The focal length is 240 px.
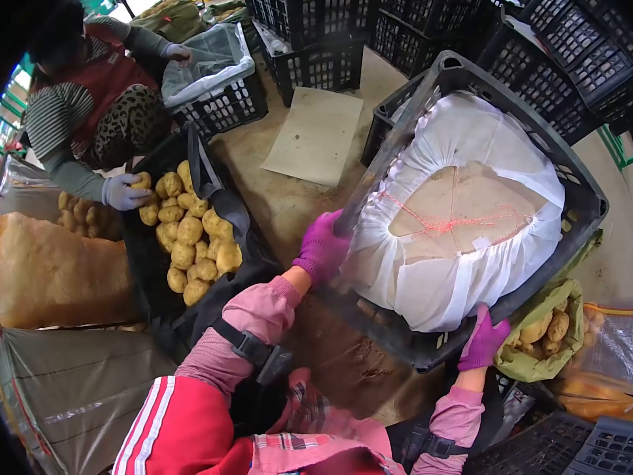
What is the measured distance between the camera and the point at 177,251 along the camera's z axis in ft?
1.946

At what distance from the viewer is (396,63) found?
2.950ft

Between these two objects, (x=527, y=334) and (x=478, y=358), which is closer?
(x=478, y=358)

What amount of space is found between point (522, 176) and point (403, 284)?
271 mm

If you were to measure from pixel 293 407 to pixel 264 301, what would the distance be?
0.294 metres

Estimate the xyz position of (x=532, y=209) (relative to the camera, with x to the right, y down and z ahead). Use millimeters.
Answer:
(332, -53, 264)

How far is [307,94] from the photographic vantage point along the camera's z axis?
2.712 feet

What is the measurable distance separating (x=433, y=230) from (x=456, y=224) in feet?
0.129

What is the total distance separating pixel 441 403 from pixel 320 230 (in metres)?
0.364

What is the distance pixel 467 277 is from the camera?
0.328 metres

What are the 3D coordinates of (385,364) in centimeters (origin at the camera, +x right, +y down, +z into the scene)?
(21.4, 39.7, 66.7)

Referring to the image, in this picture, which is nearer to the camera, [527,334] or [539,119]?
[539,119]

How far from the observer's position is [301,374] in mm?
563

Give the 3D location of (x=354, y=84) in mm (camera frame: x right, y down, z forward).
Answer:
(142, -637, 856)

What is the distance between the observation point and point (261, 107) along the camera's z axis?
0.851m

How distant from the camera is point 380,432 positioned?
374mm

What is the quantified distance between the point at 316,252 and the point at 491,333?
0.319m

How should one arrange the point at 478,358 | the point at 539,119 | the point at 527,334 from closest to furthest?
1. the point at 539,119
2. the point at 478,358
3. the point at 527,334

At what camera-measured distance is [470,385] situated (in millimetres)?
278

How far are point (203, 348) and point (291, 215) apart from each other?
1.841 feet

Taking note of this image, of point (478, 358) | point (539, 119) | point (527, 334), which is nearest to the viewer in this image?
point (539, 119)

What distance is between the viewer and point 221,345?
0.948 ft
